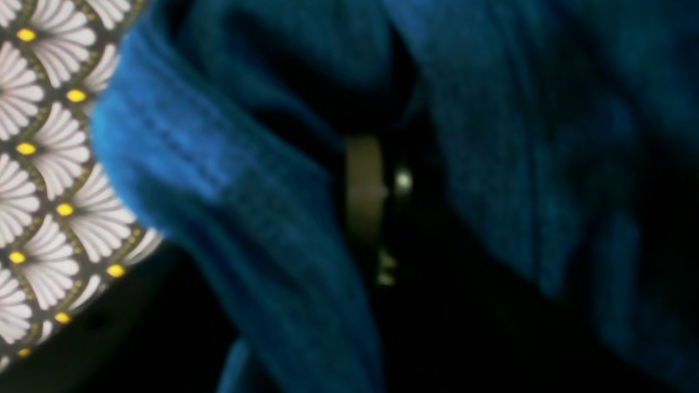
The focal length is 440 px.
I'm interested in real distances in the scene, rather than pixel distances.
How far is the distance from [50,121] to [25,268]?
51 millimetres

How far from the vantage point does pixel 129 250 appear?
13.5 centimetres

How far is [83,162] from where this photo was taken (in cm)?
13.2

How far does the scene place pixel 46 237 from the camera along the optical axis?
0.454 ft

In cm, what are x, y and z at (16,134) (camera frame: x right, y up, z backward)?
(-10.8, 2.0, -13.5)

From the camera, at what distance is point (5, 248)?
14.1cm

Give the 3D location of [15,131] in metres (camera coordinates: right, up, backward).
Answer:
(-0.108, 0.021, -0.134)

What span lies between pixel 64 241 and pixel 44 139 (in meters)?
0.033

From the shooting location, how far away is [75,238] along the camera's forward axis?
0.137 metres

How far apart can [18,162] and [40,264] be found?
34 millimetres

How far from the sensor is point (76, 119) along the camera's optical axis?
0.131m

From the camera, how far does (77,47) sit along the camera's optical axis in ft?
0.417

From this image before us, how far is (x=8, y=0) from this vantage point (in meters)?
0.128

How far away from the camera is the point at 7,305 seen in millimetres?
145

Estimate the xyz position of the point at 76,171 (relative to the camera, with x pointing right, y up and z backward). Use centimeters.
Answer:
(-8.6, 0.8, -13.3)
